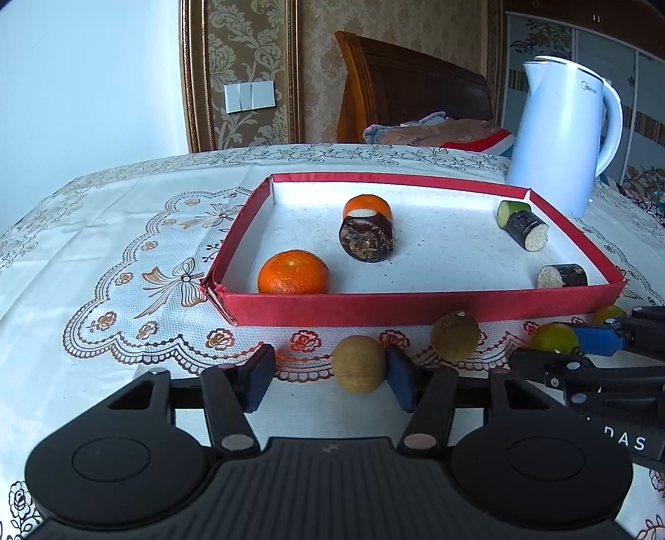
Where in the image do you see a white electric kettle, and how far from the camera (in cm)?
(562, 137), 31.1 cm

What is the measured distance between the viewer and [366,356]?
0.135 m

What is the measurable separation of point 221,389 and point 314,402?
0.250 feet

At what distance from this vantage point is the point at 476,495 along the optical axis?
41 mm

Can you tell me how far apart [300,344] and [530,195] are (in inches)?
12.92

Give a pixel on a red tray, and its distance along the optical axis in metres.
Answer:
(415, 310), 0.176 metres

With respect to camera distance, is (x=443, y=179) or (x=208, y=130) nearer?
(x=443, y=179)

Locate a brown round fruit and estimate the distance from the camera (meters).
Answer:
(358,369), 0.133 meters

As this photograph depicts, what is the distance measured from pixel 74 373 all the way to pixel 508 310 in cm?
28.7

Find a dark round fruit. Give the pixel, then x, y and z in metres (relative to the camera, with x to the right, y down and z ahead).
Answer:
(365, 238), at (0.026, -0.028, 0.229)

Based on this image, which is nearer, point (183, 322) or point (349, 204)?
point (183, 322)

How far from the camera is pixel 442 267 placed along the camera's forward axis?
24.0 centimetres

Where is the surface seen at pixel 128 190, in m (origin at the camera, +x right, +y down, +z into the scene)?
(-0.324, -0.139, 0.413)

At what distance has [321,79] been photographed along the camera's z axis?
1028 mm

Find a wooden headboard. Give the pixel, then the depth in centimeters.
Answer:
(407, 91), 124.1 centimeters

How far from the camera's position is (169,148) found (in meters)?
0.747

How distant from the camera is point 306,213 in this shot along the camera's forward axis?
31.2cm

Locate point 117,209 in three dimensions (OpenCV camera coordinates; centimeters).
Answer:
(-29.0, -9.1, 34.8)

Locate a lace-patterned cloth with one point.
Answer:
[103,258]

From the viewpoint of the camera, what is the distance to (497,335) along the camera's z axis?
179mm

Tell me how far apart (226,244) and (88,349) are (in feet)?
0.416

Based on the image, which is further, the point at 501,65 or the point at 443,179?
the point at 501,65

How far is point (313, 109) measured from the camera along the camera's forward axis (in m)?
1.066
